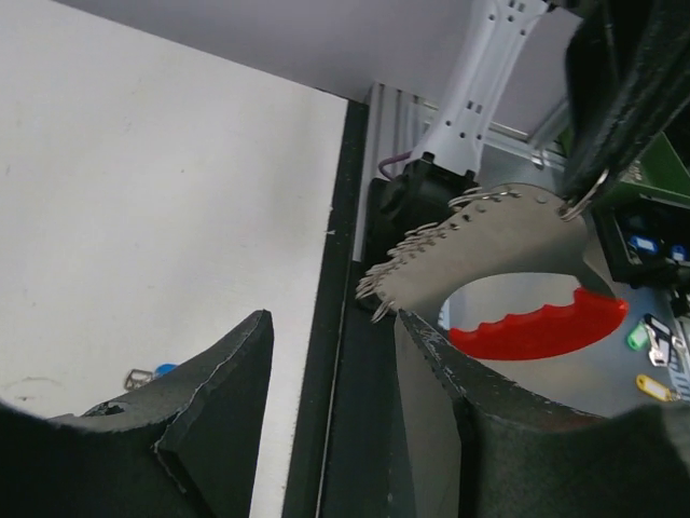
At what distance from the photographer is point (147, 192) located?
51.7 centimetres

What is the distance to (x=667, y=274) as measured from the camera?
67.4cm

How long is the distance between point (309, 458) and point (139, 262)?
0.841 feet

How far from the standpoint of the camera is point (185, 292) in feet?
1.549

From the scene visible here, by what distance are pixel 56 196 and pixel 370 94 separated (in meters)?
0.475

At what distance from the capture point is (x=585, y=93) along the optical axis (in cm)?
17.7

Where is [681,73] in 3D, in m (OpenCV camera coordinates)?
(0.102, -0.056, 0.141)

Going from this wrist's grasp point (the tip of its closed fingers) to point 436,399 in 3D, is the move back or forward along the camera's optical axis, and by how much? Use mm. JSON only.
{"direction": "back", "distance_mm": 58}

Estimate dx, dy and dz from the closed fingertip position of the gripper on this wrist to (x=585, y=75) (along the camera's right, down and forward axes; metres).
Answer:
(0.096, -0.091, 0.031)

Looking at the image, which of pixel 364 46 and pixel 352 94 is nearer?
pixel 364 46

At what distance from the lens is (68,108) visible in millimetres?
542

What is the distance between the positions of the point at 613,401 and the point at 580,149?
533 mm

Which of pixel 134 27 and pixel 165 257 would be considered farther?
pixel 134 27

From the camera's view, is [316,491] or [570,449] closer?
[570,449]

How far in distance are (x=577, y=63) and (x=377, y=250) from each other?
1.267 feet

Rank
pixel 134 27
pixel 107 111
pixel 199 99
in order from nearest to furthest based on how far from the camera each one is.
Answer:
pixel 107 111, pixel 199 99, pixel 134 27

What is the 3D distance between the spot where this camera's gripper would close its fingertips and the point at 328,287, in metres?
0.383

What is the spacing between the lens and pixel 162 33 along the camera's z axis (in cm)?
70.6

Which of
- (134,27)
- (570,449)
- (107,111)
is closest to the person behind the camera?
(570,449)

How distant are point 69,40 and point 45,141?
177 millimetres

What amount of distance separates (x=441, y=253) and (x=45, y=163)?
1.557 feet

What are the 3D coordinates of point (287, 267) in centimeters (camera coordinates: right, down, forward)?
(-6.5, 0.9, 52.5)

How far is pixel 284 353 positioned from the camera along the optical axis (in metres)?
0.472

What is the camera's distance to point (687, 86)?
141 mm

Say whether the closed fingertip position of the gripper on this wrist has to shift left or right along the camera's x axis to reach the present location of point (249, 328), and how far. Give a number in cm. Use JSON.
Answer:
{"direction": "left", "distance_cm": 2.3}

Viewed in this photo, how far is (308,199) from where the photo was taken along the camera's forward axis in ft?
1.919

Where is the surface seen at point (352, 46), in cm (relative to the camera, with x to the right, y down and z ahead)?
(1.0, -31.8, 70.2)
